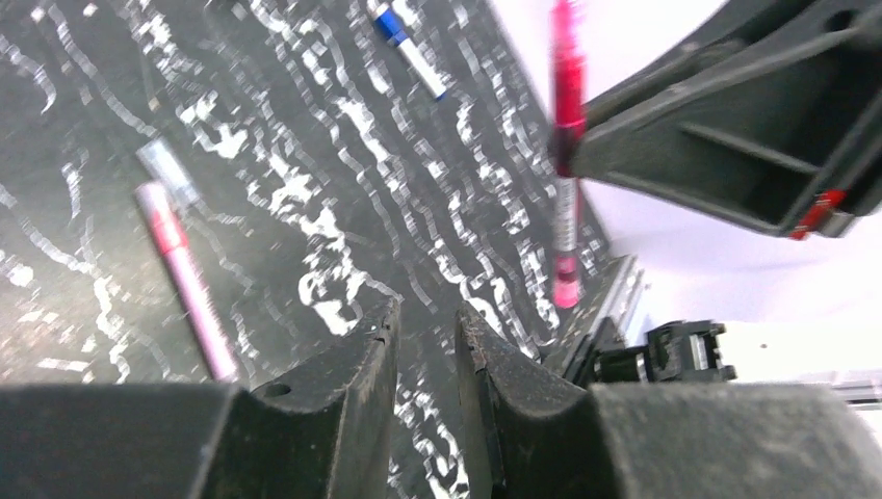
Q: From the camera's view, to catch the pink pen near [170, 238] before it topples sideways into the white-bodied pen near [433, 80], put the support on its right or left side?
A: Right
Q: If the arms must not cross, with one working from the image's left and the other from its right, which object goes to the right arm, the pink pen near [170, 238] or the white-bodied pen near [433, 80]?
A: The white-bodied pen
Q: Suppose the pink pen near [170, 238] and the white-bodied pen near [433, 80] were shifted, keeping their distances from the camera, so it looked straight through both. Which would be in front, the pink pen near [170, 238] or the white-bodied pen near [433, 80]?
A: The pink pen
